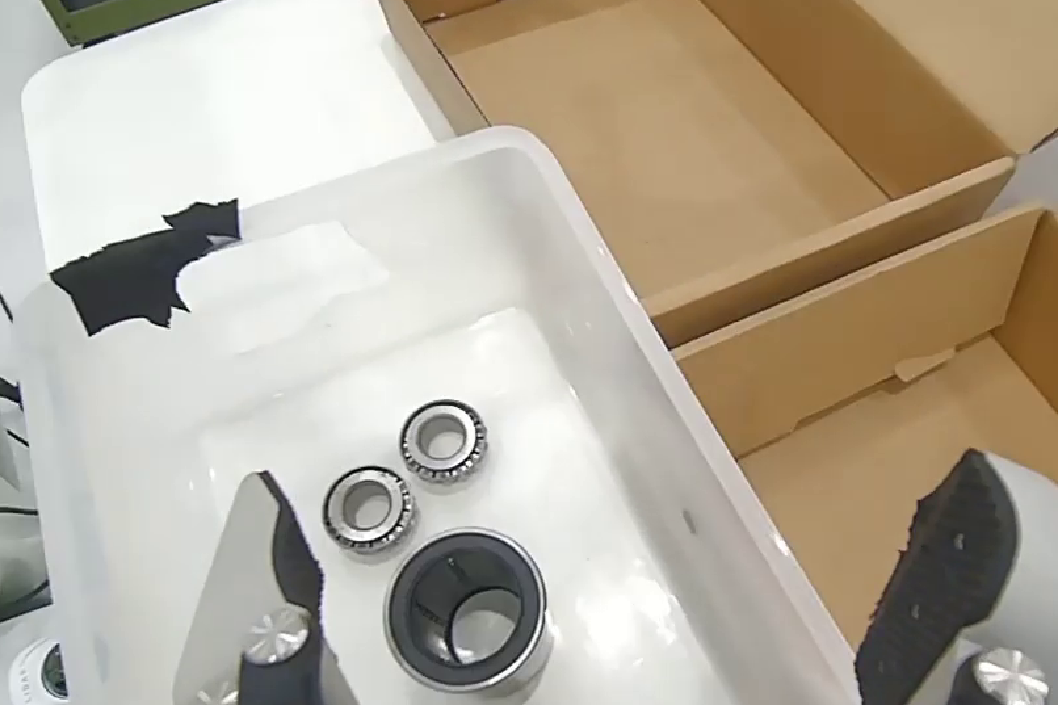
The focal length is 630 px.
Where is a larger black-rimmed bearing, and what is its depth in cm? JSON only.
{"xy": [466, 605], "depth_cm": 22.6}
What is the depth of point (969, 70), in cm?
29.9
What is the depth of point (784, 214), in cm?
34.5
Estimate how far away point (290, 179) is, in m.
0.353
